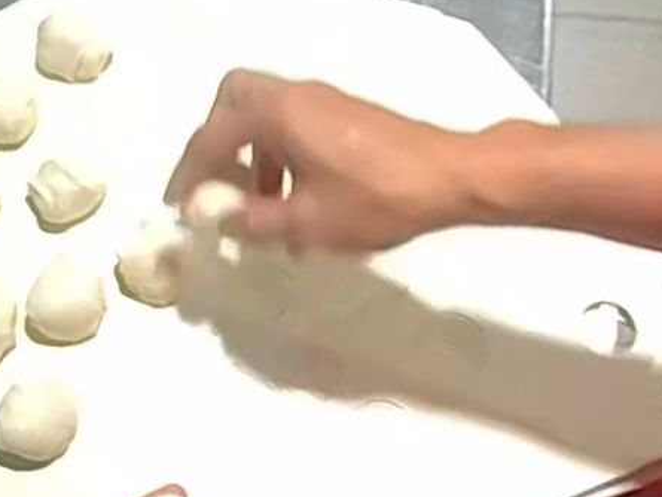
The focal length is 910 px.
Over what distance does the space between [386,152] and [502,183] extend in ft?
0.174

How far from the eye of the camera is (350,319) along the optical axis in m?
0.531

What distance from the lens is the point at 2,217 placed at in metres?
0.550

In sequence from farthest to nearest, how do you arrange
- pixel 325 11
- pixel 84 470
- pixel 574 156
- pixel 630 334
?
pixel 325 11, pixel 630 334, pixel 84 470, pixel 574 156

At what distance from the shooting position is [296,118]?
420 mm

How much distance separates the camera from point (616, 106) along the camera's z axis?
1.628 metres

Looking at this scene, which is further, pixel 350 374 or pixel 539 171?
pixel 350 374

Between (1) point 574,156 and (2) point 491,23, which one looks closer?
(1) point 574,156

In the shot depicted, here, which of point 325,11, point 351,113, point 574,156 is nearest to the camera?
point 574,156

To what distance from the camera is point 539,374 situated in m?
0.540

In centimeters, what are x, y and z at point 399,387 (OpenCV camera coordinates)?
(4.0, 8.1, 53.5)

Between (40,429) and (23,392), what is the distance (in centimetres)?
2.3

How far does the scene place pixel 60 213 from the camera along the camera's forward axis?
0.540m

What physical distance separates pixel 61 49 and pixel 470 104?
0.278m

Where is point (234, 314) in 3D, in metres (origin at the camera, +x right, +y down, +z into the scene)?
(-0.056, 0.039, 0.528)

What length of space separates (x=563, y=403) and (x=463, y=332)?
0.069m

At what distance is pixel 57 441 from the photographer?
502 millimetres

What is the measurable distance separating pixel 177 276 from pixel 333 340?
9.8 centimetres

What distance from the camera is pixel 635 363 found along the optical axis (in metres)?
0.553

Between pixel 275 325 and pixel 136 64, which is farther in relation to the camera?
pixel 136 64

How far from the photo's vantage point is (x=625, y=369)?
0.549 meters

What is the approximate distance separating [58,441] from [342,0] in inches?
14.10

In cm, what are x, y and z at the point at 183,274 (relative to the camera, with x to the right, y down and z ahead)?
(-8.5, 1.5, 52.4)
